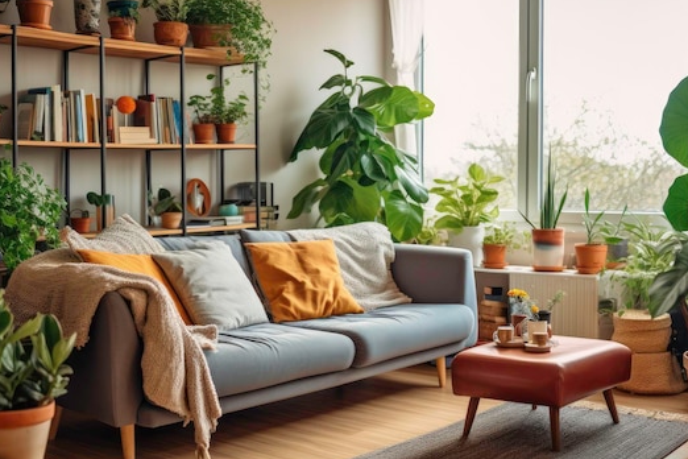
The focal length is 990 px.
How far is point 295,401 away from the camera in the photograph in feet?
15.7

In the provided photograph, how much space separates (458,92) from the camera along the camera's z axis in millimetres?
6449

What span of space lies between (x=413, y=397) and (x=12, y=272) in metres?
1.98

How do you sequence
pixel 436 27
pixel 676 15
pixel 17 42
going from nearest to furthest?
1. pixel 17 42
2. pixel 676 15
3. pixel 436 27

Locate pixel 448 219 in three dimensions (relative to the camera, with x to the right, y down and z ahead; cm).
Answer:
(63, -6, 590)

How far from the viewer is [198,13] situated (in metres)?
5.22

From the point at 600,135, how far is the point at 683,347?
4.63 feet

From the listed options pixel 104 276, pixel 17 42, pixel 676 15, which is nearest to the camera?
pixel 104 276

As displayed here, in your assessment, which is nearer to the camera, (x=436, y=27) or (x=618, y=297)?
(x=618, y=297)

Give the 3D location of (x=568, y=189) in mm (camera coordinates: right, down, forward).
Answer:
(1357, -243, 5957)

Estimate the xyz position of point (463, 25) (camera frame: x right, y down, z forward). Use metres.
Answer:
(0.77, -1.32, 6.41)

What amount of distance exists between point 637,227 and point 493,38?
1585mm

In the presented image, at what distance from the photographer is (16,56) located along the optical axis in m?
4.53

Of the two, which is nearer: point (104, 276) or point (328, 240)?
point (104, 276)

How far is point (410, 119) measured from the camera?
595 cm

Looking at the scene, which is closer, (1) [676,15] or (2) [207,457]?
(2) [207,457]

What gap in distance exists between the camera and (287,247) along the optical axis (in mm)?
4855

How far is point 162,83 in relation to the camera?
5311 mm

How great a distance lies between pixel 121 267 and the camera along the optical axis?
3.96 meters

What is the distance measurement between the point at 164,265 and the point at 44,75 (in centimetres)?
127

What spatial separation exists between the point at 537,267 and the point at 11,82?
9.88 ft

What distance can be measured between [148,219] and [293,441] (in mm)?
1667

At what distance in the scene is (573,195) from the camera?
5925mm
